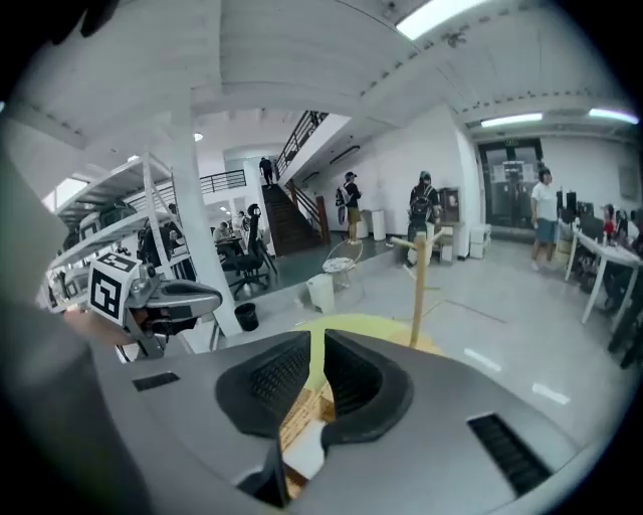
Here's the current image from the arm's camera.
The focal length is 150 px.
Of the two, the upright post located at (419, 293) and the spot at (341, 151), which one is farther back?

spot at (341, 151)

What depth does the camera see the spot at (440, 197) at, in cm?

224.1

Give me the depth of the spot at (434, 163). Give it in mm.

2158

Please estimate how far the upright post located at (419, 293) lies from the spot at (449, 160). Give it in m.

3.099

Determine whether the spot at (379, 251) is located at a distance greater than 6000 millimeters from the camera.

Nope.

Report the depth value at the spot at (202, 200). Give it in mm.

1333

